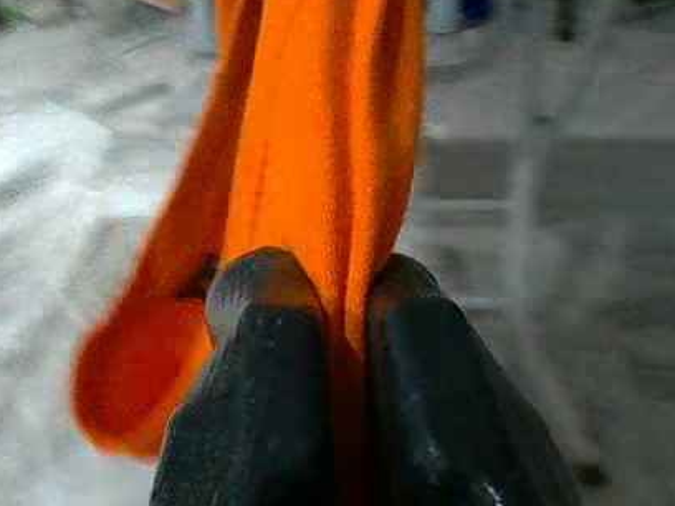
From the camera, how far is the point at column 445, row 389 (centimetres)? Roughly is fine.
6
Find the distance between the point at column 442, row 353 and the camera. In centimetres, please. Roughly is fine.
7
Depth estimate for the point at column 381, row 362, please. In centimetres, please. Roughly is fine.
7
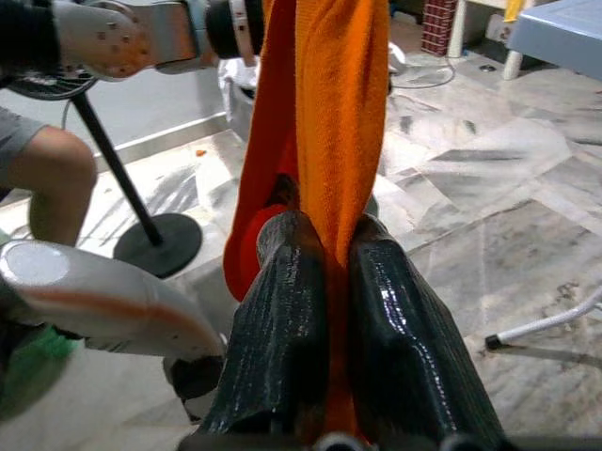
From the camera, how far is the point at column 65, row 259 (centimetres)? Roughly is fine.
38
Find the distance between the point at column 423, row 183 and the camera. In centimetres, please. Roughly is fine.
133
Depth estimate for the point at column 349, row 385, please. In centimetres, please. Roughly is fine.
7
